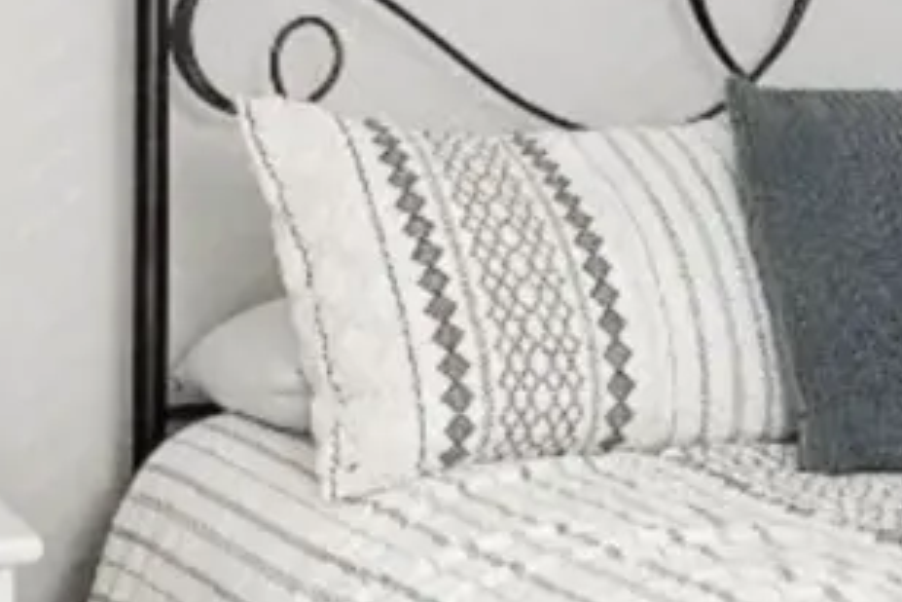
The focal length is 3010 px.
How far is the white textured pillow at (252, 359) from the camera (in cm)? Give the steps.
Opposite edges: (279, 297), (279, 433)
Real size ≈ 14.0 cm
Size in pixels = 433 - 297 = 136 px
Depth = focal length · real size / size in pixels = 3010 · 14.0 / 136 = 309.9 cm
